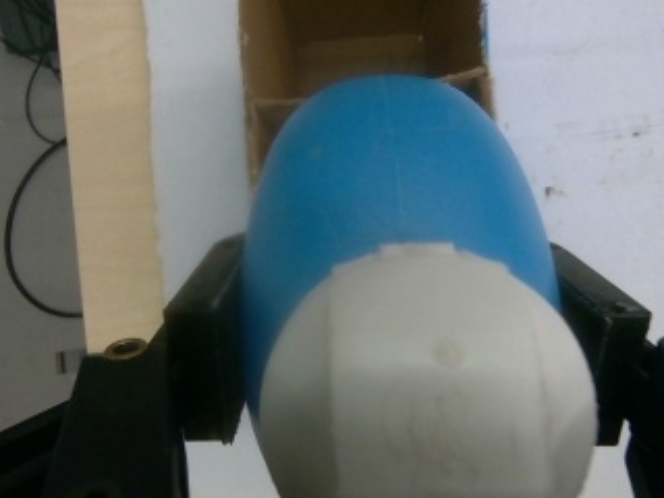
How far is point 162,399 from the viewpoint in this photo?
6.3 centimetres

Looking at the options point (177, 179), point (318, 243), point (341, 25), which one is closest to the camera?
point (318, 243)

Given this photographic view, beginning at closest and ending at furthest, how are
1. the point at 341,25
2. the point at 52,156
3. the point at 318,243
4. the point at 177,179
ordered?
the point at 318,243, the point at 341,25, the point at 177,179, the point at 52,156

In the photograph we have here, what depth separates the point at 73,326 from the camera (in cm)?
106.6

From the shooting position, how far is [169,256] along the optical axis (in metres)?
0.363

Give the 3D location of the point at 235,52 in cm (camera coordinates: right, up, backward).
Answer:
(-7.6, 15.4, -35.5)

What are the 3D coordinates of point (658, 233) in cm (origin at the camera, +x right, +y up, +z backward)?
(24.0, 1.1, -32.4)

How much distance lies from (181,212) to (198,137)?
61 millimetres

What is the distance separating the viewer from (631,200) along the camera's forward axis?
1.067ft

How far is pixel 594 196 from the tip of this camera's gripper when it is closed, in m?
0.285

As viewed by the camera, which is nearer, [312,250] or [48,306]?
[312,250]

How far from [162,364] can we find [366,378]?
1.34 inches

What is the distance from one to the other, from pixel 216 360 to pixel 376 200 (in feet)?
0.123

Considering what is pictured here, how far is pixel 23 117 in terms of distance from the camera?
1070 millimetres

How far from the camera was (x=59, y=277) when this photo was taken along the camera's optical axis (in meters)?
1.065

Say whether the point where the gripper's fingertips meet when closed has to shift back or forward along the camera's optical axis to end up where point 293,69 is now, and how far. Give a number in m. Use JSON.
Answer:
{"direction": "forward", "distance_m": 0.204}

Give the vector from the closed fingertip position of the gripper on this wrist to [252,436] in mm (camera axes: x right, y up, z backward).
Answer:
(-75, -140, -242)

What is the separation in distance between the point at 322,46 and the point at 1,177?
107.0 centimetres

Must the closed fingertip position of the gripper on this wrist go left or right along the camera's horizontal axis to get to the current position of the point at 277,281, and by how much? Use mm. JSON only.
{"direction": "left", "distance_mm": 21}

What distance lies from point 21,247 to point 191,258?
3.103 ft

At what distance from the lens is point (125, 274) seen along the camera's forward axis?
37.6 centimetres

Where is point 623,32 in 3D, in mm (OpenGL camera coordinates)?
(215, 160, -326)

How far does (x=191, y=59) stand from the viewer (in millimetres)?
359

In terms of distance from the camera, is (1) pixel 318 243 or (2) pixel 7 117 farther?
(2) pixel 7 117

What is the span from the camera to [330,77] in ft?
1.124

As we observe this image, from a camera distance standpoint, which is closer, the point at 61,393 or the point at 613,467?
the point at 613,467

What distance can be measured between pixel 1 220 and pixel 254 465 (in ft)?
3.449
